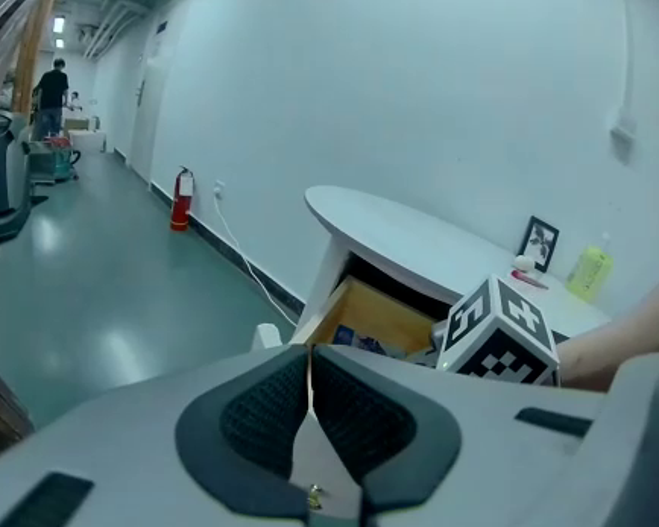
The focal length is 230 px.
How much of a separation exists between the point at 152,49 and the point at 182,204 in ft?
7.625

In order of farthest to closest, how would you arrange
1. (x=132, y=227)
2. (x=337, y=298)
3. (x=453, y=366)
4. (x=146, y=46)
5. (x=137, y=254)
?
(x=146, y=46) > (x=132, y=227) > (x=137, y=254) > (x=337, y=298) > (x=453, y=366)

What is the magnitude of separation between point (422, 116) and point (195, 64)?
5.947 ft

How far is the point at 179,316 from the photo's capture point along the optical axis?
97.7 centimetres

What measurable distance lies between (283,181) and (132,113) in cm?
291.3

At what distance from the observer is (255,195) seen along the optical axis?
1211 mm

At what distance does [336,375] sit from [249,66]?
1582 millimetres

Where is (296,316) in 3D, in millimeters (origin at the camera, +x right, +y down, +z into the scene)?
(-177, 297, 1266)

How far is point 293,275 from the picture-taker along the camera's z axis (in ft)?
3.989

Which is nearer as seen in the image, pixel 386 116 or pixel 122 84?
pixel 386 116

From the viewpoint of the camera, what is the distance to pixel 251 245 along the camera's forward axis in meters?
1.324

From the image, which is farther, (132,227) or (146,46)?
(146,46)

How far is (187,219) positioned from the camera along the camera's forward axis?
1.544m

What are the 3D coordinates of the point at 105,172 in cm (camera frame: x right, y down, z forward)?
(-272.7, -102.8, 191.6)

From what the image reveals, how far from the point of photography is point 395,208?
639mm

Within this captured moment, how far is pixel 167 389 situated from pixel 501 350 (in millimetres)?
178

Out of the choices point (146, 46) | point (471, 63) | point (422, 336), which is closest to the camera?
point (422, 336)

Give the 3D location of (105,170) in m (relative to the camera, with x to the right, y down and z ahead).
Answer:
(-2.785, -1.068, 1.951)

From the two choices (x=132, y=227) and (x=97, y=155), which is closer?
(x=132, y=227)

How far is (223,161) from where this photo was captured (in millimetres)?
1280

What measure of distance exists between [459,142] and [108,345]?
61.32 inches

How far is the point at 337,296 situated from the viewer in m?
0.402

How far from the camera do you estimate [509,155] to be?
633 millimetres
